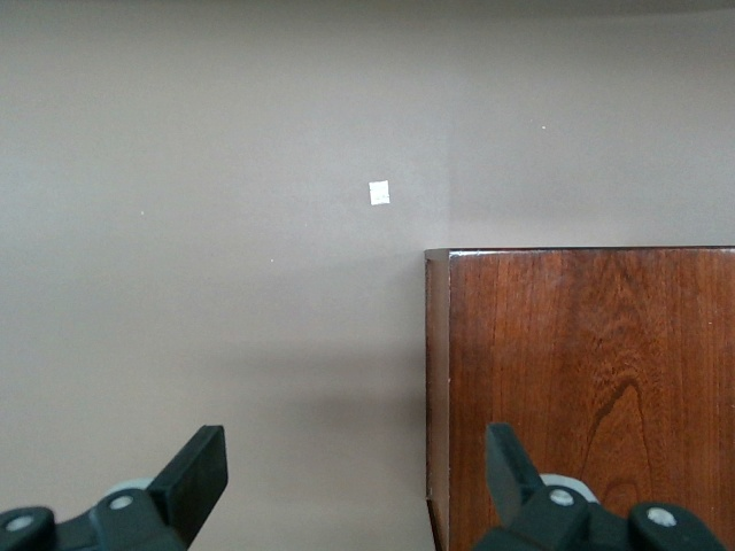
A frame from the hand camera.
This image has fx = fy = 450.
the depth at point (209, 482)? (in inches) 5.5
How far away from the viewer does point (222, 152) sit? (in inches) 23.0
Checking: how far is point (422, 258) from my camera right now? (in inches) 23.1
Where along the depth axis is point (419, 67), counting from the camera? (in inches) 22.6
